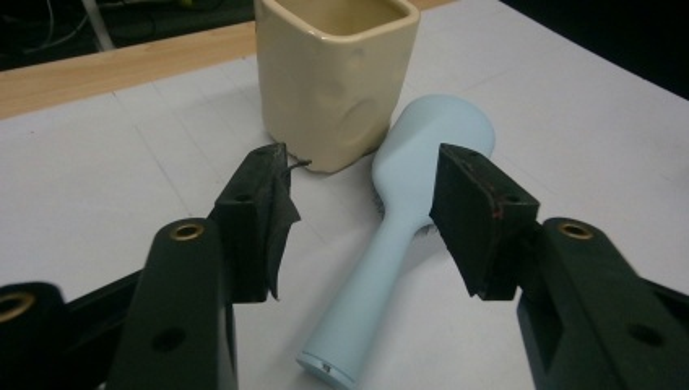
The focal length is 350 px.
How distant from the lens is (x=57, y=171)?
238 millimetres

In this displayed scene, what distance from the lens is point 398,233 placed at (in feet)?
0.67

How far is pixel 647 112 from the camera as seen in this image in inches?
14.97

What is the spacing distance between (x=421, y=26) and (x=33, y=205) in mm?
427

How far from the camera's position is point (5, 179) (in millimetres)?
228

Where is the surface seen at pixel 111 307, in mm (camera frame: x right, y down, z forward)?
(-47, 22, 70)

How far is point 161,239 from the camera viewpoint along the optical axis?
0.07 m

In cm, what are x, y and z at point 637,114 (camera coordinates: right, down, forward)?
(31.6, -8.7, 37.7)

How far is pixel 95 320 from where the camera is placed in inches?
2.67

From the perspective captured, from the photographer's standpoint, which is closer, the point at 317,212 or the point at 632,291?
the point at 632,291

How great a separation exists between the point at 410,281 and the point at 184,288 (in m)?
0.18

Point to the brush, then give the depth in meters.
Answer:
(407, 220), 0.211 meters

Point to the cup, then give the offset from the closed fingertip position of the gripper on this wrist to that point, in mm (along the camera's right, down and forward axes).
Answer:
(337,77), offset (-9, -61, 87)

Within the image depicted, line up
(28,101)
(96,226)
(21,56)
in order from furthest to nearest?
(21,56) > (28,101) > (96,226)

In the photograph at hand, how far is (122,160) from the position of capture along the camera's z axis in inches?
9.87

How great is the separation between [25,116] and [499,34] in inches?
19.75

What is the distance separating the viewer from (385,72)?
0.22 m

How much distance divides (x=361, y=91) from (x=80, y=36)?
5.758 feet

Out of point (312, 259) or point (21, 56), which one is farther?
point (21, 56)
